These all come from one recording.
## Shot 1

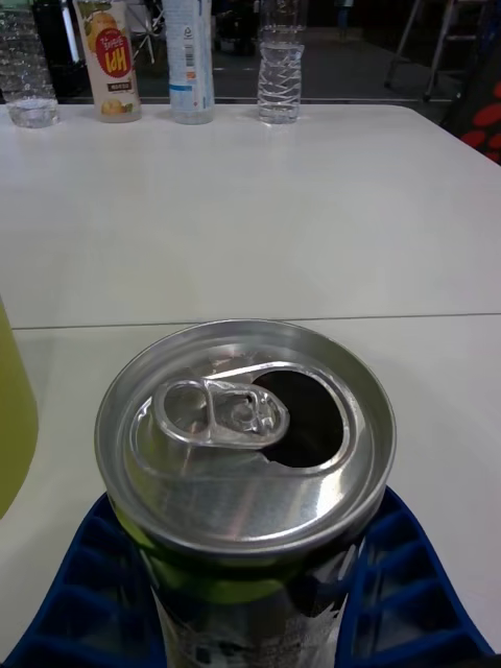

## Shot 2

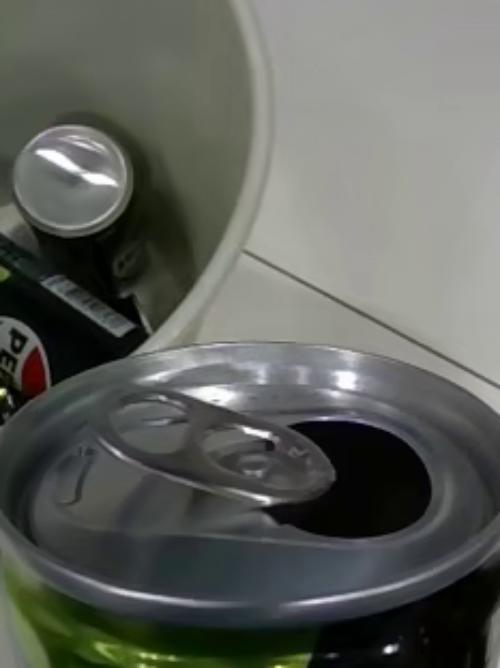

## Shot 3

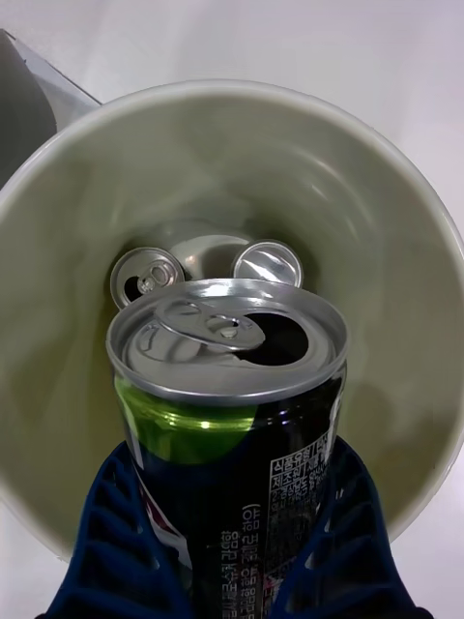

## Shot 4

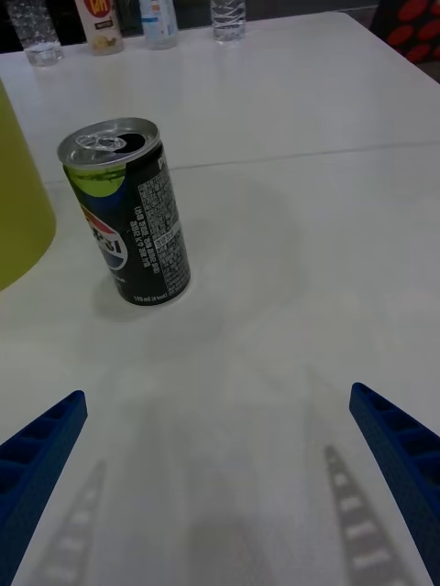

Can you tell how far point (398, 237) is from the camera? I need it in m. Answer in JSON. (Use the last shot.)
{"estimate_m": 0.261}
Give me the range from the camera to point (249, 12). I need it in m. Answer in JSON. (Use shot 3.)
{"estimate_m": 0.357}
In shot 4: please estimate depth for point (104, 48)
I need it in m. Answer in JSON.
{"estimate_m": 0.672}
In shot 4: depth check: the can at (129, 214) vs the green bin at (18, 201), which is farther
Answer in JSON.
{"estimate": "green bin"}
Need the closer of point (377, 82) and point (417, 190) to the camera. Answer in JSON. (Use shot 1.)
{"estimate": "point (417, 190)"}
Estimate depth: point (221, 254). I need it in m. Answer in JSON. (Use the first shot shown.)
{"estimate_m": 0.318}
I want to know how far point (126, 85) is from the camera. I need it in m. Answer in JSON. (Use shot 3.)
{"estimate_m": 0.354}
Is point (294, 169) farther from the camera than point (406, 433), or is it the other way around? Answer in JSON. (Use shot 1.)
{"estimate": "point (294, 169)"}
